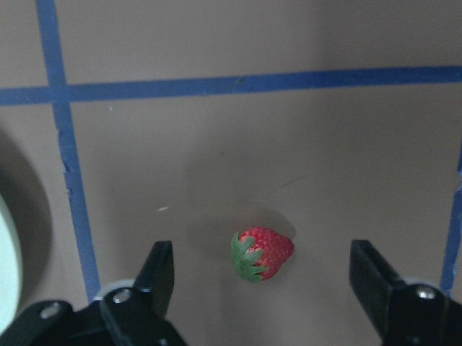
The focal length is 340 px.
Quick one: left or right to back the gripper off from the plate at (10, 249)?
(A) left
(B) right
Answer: (B) right
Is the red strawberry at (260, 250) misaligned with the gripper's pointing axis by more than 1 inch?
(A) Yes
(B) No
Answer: (B) No
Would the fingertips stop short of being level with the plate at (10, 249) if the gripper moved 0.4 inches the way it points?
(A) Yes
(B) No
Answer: (A) Yes
